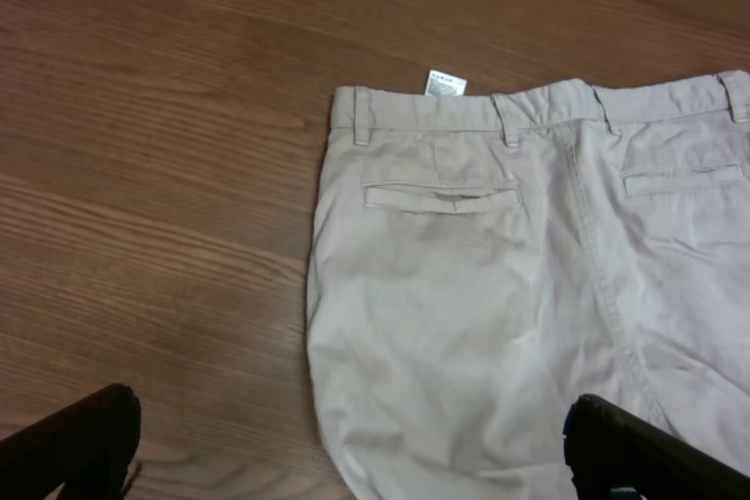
[request] Figure out the distance from the fingertips to the shorts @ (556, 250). (Unit: m)
[reply] About 0.373 m
[request] Is the small white tag positioned to the left or right of the gripper in this frame?
[reply] Right
[request] How deep is the small white tag relative to the fingertips, in the gripper's pointing direction, in m?
[reply] About 0.386 m
[request] In the end effector's frame, what's the up/down move from the current aim to the small white tag, in m?
[reply] 0.025 m up
